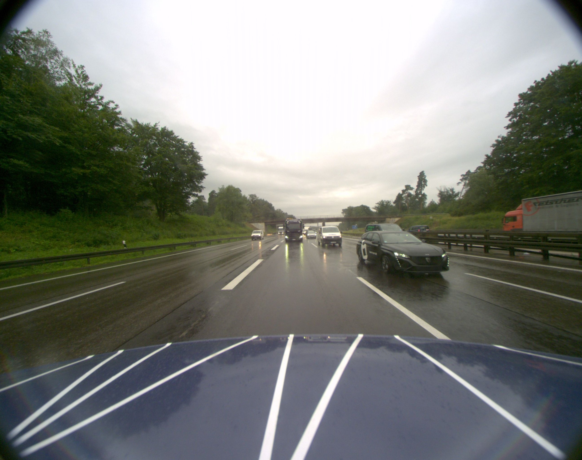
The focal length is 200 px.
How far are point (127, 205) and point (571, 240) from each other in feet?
120

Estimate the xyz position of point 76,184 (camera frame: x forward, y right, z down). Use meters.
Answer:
(17.00, -17.99, -3.98)

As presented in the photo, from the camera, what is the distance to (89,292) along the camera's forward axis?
20.4 feet

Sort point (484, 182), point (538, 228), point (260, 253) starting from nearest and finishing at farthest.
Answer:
point (260, 253), point (538, 228), point (484, 182)

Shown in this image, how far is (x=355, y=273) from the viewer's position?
753 centimetres

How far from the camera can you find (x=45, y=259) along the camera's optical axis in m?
11.1

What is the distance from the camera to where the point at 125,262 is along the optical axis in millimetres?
13417

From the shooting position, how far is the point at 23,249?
11012mm

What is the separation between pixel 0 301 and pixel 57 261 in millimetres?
5553

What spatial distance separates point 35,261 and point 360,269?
16.5 m

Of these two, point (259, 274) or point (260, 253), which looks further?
point (260, 253)

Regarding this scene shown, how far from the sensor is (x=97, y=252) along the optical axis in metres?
14.1

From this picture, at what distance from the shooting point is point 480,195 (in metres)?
51.4

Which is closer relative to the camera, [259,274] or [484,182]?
[259,274]

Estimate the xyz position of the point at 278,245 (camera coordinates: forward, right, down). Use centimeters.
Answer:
(2281, -149, 150)

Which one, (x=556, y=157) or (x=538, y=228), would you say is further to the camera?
(x=556, y=157)

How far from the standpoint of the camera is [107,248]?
49.5 feet

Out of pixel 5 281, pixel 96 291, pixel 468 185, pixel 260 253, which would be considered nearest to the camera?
pixel 96 291

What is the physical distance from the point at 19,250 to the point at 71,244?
2.88 metres

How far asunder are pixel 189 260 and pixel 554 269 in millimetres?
16972

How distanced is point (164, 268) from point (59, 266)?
5755 millimetres

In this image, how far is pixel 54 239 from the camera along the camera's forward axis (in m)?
13.2

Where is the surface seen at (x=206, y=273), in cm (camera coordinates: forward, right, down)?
(843, -353, 171)
